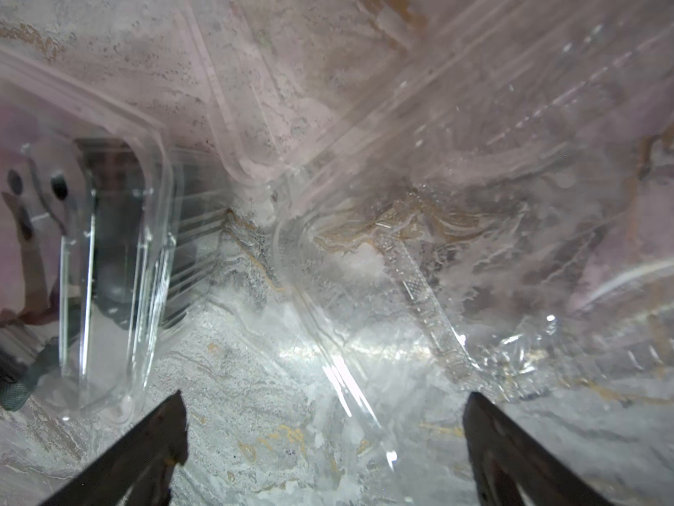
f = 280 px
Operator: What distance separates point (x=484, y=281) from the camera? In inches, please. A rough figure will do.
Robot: 5 inches
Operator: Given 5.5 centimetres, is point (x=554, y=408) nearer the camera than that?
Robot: Nope
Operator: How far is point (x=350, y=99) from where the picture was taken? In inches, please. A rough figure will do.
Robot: 5 inches
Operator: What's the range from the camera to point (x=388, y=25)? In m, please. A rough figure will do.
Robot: 0.11 metres
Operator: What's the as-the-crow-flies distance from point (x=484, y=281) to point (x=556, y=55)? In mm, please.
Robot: 77 millimetres
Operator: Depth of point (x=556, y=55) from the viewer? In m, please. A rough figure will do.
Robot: 0.10 metres
